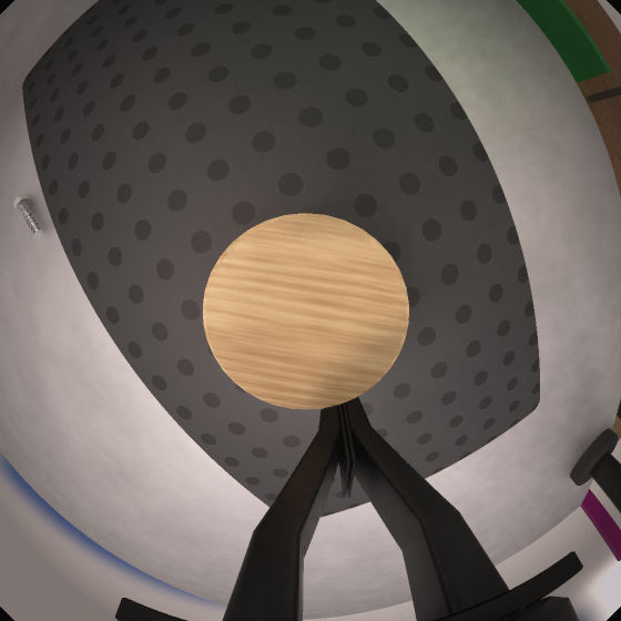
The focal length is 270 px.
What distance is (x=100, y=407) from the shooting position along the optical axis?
0.13 meters

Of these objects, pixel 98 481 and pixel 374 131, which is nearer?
pixel 374 131

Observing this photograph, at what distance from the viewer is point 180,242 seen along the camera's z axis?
0.337ft

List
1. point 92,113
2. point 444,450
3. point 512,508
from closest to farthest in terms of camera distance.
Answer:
point 92,113, point 444,450, point 512,508

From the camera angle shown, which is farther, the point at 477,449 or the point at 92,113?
the point at 477,449

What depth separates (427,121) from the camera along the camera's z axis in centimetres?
8.7

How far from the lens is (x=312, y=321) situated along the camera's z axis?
2.54 inches

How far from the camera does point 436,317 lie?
11.4 centimetres

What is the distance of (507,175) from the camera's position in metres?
0.10

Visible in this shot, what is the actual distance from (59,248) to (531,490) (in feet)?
1.57

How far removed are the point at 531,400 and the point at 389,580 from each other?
370 millimetres

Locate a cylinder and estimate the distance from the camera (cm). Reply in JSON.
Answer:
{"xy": [305, 311], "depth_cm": 6.4}

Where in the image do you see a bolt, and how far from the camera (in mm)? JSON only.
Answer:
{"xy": [27, 214], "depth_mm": 87}

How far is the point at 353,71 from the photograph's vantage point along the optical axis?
8.1 centimetres

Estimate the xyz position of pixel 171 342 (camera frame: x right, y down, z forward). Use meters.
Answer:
(-0.067, 0.015, 0.116)

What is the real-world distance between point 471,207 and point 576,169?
102mm

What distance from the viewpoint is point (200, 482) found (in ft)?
0.50

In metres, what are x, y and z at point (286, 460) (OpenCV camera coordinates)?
(-0.014, 0.089, 0.140)

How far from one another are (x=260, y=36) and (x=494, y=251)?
150mm
